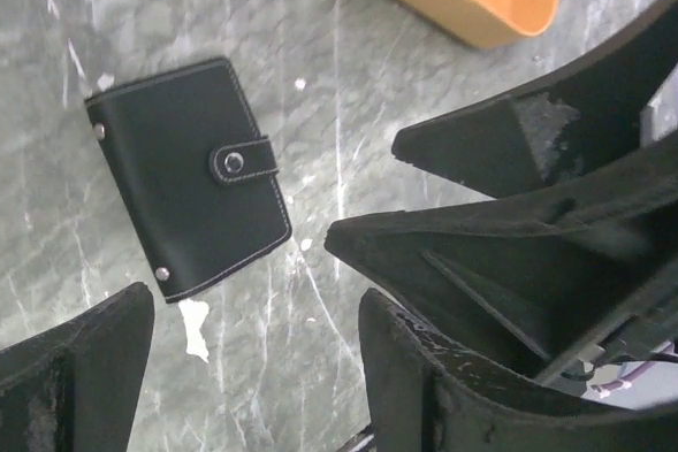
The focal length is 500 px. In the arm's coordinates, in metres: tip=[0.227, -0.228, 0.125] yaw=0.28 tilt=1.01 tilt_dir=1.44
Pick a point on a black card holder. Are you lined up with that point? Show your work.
Black card holder: at (185, 147)
Where the gripper would land if lowered vertically: (138, 267)
Offset right in the picture ≈ 0.017 m
Offset up in the picture ≈ 0.060 m
Picture right, in the arm's axes = (cos(yaw), sin(yaw)) = (cos(0.28), sin(0.28)) = (0.961, 0.276)
Picture up, in the arm's axes = (-sin(yaw), cos(yaw)) = (-0.276, 0.961)
Move = offset right * picture right + offset up * picture up = 0.017 * (0.961, 0.276) + 0.060 * (-0.276, 0.961) = (0.000, 0.062) m
New position = tip + move = (0.227, -0.228) + (0.000, 0.062) = (0.227, -0.166) m
Length of the move = sqrt(0.000^2 + 0.062^2) = 0.062 m
Lined up (within 0.02 m)? 0.062 >= 0.02, so no
